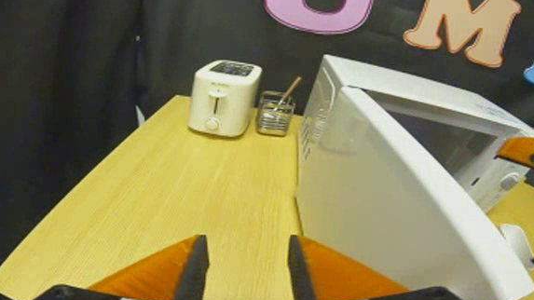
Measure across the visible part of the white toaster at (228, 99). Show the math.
Actual size ≈ 12.5 cm
Endpoints: (191, 93), (252, 103)
Size in pixels = √((252 − 191)² + (103 − 93)²) = 62 px
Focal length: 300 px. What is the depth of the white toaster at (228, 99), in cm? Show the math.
Depth = focal length × actual size ÷ size in pixels = 300 × 12.5 ÷ 62 = 60.5 cm
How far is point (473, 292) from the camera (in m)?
0.094
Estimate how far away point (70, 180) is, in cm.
61.7
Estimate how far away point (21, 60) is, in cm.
38.0
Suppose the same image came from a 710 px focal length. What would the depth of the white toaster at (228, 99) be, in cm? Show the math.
Depth = focal length × actual size ÷ size in pixels = 710 × 12.5 ÷ 62 = 143.1 cm
